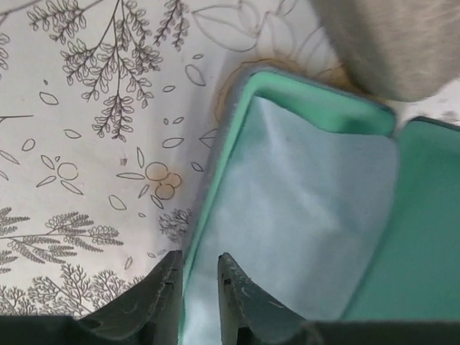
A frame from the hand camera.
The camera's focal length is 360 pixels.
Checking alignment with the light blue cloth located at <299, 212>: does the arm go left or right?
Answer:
From what I can see, right.
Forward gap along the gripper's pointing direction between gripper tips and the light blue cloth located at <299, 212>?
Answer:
15 mm more.
